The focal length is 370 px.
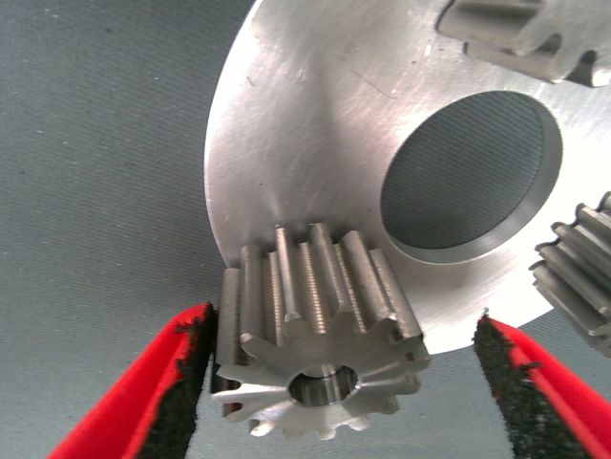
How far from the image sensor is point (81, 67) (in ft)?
0.26

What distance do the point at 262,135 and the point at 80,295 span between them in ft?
0.25

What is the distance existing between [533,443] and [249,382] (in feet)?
0.19

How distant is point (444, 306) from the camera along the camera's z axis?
0.419ft

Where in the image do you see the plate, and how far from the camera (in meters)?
(305,123), 0.085 meters

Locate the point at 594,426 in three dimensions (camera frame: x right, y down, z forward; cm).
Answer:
(4.8, 3.3, 6.2)

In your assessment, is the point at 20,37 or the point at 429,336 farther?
the point at 429,336

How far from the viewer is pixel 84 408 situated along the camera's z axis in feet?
0.46

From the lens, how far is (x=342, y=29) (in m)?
0.07

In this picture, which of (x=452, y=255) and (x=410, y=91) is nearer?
(x=410, y=91)

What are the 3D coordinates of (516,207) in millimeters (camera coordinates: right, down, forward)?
(65, -9, 118)

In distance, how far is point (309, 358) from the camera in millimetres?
77

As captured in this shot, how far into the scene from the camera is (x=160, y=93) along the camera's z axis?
83 mm

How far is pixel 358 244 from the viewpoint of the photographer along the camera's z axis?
0.308ft

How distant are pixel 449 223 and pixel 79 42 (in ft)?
0.35

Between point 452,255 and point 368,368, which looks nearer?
point 368,368

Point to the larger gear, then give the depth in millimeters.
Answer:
(319,335), 74 millimeters

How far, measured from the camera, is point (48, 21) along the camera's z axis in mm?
73
